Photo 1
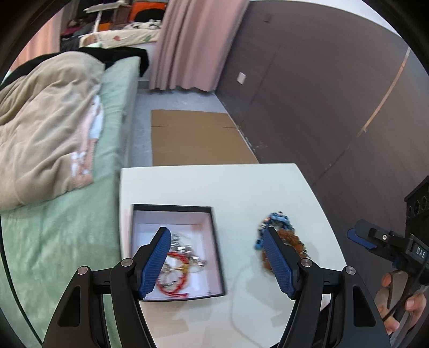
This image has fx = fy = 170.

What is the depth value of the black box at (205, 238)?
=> 23.1 cm.
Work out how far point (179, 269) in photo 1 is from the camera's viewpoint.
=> 20.3 cm.
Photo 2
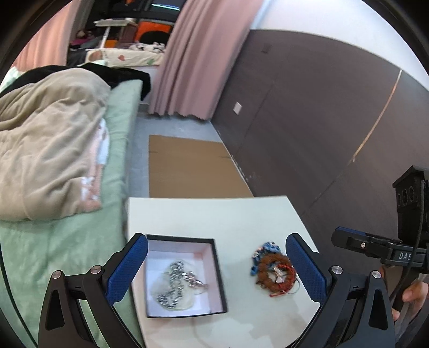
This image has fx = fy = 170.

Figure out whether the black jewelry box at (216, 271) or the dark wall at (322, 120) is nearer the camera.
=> The black jewelry box.
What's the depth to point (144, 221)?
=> 28.3 cm.
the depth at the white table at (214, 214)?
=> 35.7 cm.
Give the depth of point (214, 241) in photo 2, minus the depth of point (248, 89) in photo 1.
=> -87.1 cm.
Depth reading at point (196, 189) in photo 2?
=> 102.7 cm.
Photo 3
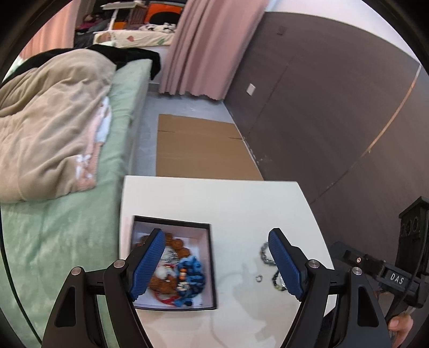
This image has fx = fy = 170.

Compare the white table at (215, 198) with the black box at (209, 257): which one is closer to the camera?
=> The black box.
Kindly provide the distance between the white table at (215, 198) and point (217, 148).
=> 89.2 cm.
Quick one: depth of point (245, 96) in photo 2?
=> 123.6 cm.
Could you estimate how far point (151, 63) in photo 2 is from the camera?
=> 113.6 cm.
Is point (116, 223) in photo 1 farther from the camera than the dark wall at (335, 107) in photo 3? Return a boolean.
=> False
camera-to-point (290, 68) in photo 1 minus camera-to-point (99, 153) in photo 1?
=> 43.2 cm.
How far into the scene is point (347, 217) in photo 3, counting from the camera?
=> 54.5 cm.
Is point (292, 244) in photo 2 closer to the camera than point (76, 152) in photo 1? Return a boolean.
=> True
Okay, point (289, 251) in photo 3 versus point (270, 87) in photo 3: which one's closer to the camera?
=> Point (289, 251) in photo 3.
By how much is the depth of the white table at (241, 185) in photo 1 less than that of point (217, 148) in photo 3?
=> 82.6 cm.
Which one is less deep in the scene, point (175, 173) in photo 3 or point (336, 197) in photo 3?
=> Point (336, 197) in photo 3.
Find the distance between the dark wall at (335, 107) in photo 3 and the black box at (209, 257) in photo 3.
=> 84.0 cm.
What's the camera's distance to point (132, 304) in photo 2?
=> 18.2 cm.
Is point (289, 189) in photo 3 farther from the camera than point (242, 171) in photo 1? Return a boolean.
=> True
